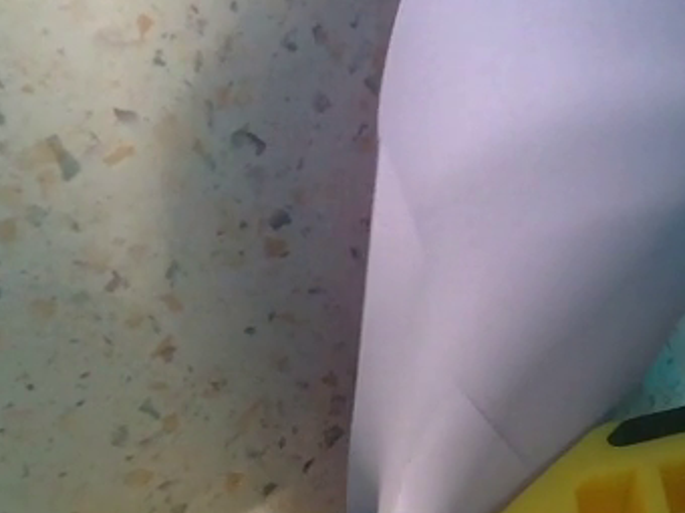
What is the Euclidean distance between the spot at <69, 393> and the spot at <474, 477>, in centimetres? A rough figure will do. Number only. 7
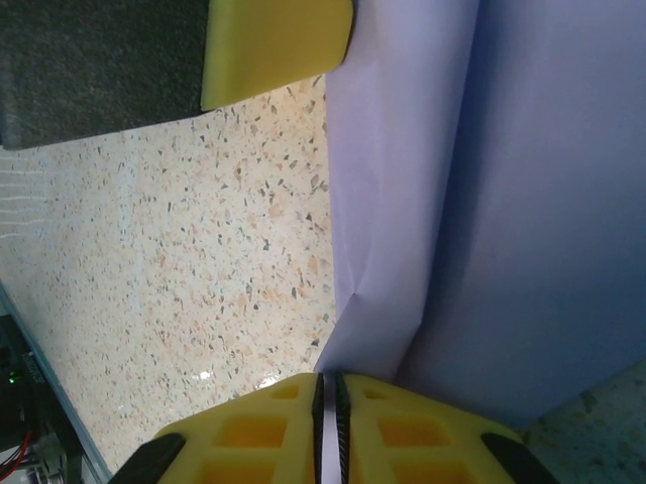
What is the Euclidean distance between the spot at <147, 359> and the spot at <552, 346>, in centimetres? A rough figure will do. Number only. 17
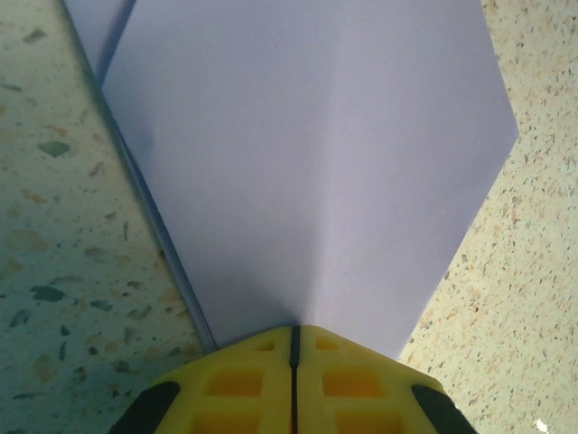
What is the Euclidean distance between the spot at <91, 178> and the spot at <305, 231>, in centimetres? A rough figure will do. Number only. 5
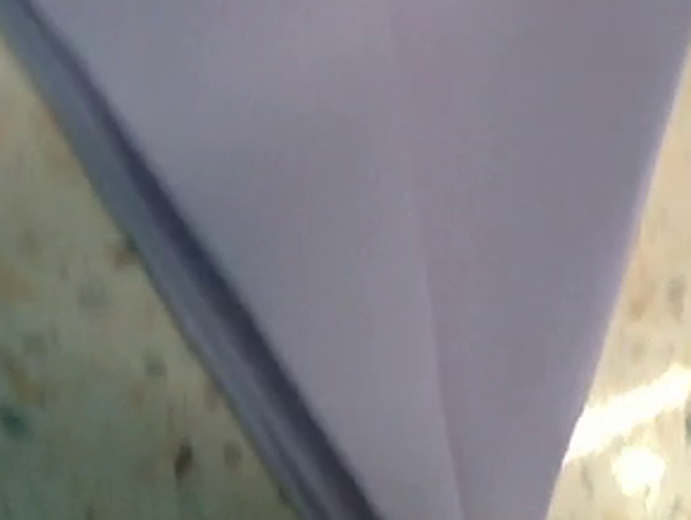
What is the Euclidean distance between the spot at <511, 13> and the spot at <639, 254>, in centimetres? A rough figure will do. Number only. 3
